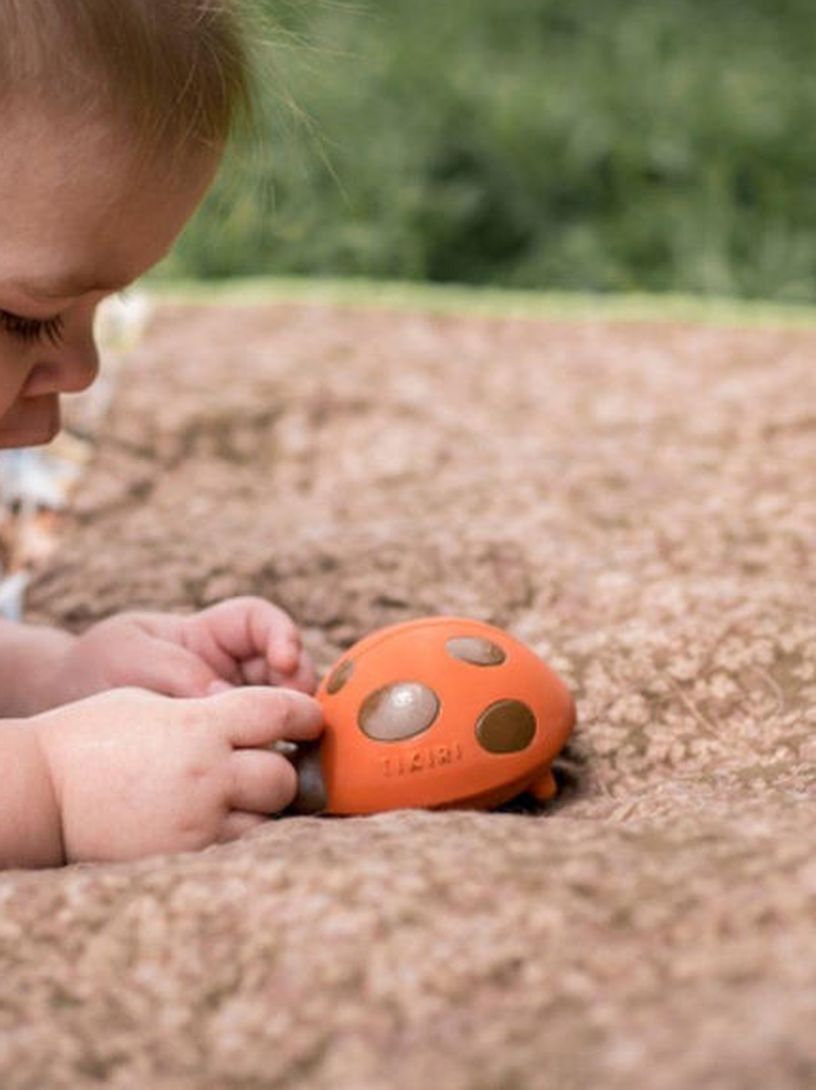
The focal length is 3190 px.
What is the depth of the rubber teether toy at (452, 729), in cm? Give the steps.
Edges: (298, 750), (565, 748)
True size ~ 6.8 cm
Size in pixels = sqrt((565 - 298)**2 + (750 - 748)**2) = 267 px
Distance = focal length * true size / size in pixels = 3190 * 6.8 / 267 = 81.2 cm
